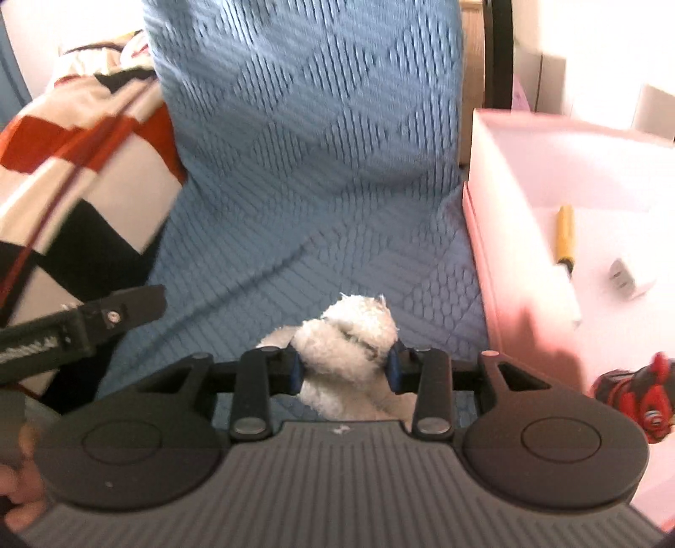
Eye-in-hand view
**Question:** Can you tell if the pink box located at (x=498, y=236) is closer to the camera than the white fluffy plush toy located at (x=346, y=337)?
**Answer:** No.

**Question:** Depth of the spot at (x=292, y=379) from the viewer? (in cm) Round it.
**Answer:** 9 centimeters.

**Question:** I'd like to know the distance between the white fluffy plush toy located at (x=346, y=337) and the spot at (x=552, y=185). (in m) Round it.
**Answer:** 0.30 meters.

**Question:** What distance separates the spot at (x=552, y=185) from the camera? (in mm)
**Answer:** 273 millimeters.

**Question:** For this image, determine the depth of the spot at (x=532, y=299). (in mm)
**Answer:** 152 millimeters.

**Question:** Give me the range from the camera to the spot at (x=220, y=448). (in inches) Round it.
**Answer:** 2 inches.

